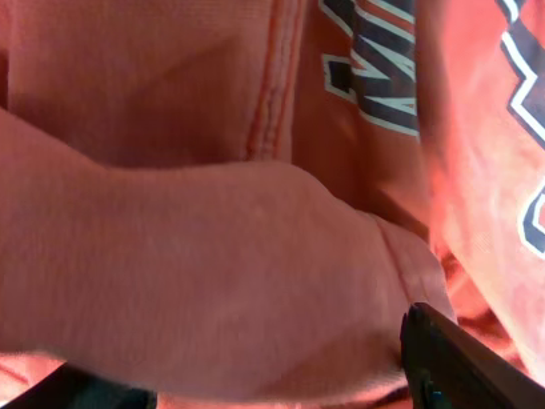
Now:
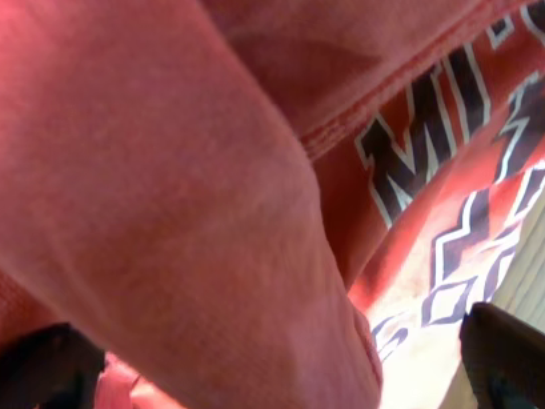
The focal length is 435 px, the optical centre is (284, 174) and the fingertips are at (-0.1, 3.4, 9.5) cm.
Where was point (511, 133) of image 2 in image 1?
out of view
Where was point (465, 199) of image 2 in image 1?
[503, 51]
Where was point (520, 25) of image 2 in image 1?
out of view
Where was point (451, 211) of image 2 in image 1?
[502, 70]
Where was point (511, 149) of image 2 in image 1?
out of view
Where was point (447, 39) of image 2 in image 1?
out of view
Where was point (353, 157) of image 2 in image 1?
[334, 102]
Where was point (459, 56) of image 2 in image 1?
out of view
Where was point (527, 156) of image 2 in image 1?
out of view
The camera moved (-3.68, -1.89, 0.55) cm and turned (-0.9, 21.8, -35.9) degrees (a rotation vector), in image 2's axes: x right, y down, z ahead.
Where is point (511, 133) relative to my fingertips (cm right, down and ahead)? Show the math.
Match in image 1: out of view, so can't triangulate
Depth by eye ≈ 13.3 cm
Right of the camera = (x - centre x) * depth / focal length = (511 - 284) * 13.3 / 435 = 6.9 cm
Down from the camera = (y - centre y) * depth / focal length = (133 - 174) * 13.3 / 435 = -1.3 cm
Offset = (right, down, depth) - fingertips = (6.9, -1.3, 13.3) - (-0.1, 3.4, 9.5) = (7.0, -4.7, 3.8) cm
Between the fingers? no
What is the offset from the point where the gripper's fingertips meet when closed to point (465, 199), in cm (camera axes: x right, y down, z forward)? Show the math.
Match in image 1: (503, 51)
Lens distortion: small
With the camera's turn undone = (503, 51) rotated by (0.9, -21.8, 35.9) degrees = (358, 147)
Shift in x = 358 - 465 = -107 px
Pixels from centre = 358 - 284 = 74 px
Depth = (focal length * move right - pixels from centre * move ahead) / shift = (435 * (-3.68) - 74 * 0.55) / (-107) = (-1600.8 - 40.7) / (-107) = -1641.5 / (-107) = 15.3 cm
Right of the camera = (x - centre x) * depth / focal length = (465 - 284) * 15.3 / 435 = 6.4 cm
Down from the camera = (y - centre y) * depth / focal length = (199 - 174) * 15.3 / 435 = 0.9 cm
Offset = (right, down, depth) - fingertips = (6.4, 0.9, 15.3) - (-0.1, 3.4, 9.5) = (6.5, -2.5, 5.8) cm
Between the fingers? no
